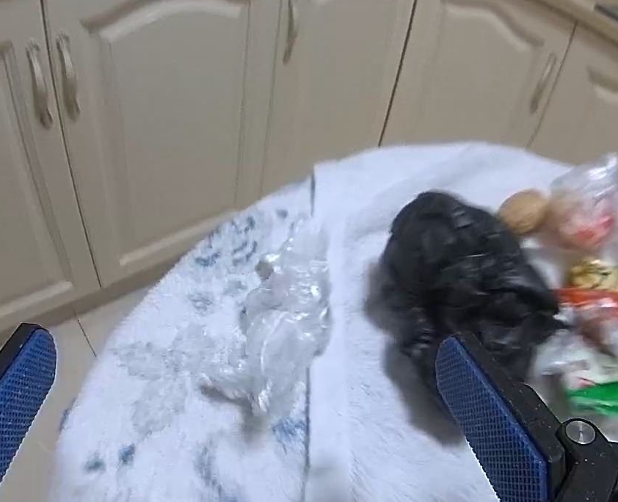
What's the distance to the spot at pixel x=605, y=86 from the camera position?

31.1 inches.

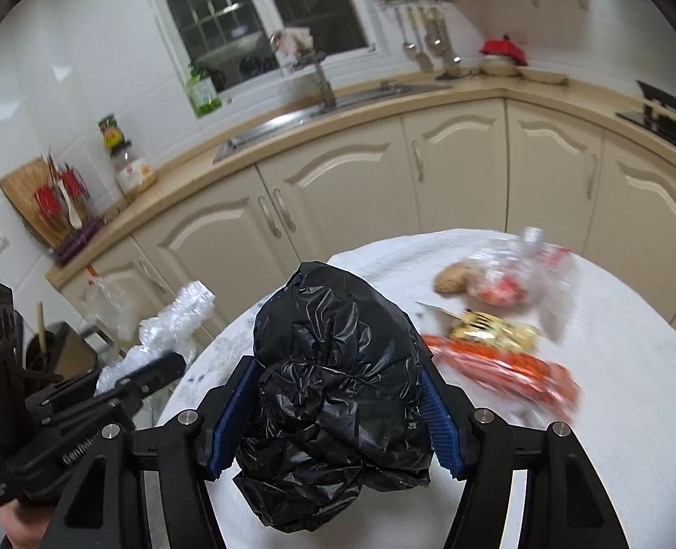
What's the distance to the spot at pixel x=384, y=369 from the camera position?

4.0 inches.

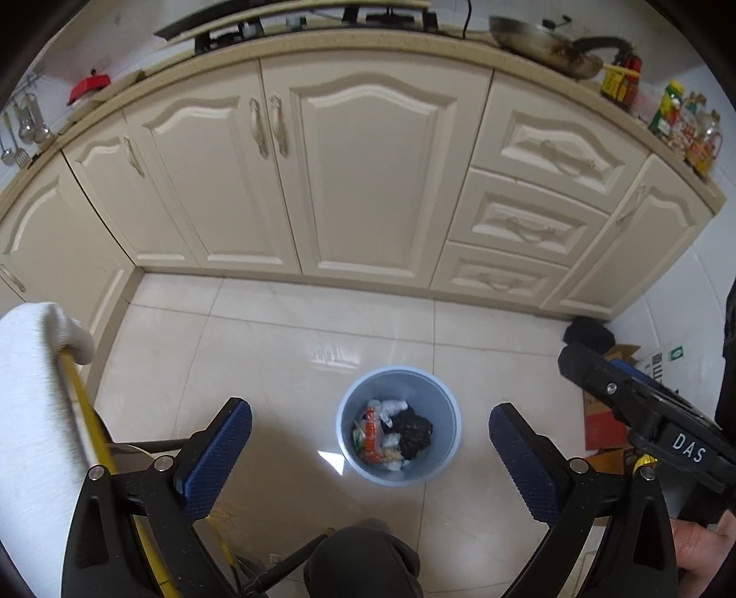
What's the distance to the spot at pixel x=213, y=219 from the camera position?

21.9 inches.

